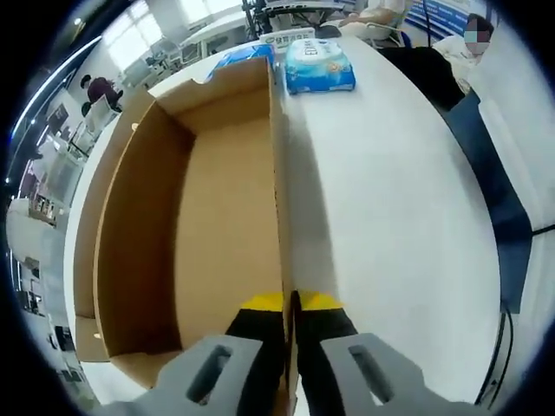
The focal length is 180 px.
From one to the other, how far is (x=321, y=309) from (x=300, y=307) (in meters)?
0.01

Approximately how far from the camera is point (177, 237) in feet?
0.59

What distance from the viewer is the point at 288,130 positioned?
20.9 cm

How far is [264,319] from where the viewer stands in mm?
74

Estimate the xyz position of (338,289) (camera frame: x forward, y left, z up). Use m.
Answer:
(0.140, -0.043, -0.068)

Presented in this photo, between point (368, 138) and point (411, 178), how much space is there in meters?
0.07

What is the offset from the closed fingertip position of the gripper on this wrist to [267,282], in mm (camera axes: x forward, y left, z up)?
(24, 15, -12)

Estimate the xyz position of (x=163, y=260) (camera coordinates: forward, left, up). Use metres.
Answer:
(0.166, 0.142, -0.057)

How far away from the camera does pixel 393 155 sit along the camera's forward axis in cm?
17.6

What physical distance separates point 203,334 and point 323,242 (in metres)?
0.15

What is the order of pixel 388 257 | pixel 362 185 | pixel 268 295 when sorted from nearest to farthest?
pixel 268 295 → pixel 388 257 → pixel 362 185

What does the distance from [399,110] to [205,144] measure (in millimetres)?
283

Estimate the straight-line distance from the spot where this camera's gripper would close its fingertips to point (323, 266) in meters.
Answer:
0.04

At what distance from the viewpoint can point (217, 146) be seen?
0.22 m

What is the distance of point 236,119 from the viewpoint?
21.6cm

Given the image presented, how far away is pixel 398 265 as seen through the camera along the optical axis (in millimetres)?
138

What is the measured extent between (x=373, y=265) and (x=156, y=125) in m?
0.29

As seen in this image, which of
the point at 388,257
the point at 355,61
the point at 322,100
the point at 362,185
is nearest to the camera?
the point at 388,257

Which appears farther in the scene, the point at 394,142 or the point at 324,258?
the point at 394,142

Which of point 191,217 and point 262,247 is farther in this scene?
point 191,217

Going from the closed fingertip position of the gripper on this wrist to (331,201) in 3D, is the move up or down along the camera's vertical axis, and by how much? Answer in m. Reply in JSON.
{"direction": "up", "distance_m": 0.059}

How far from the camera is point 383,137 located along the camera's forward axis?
18.6cm

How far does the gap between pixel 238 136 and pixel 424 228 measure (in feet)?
0.79

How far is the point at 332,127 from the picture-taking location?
0.20 m

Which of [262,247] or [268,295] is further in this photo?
[262,247]

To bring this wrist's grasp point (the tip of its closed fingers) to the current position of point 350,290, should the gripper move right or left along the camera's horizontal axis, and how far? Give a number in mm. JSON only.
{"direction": "right", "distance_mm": 56}

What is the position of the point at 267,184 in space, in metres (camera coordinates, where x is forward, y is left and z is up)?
(0.185, 0.021, 0.026)
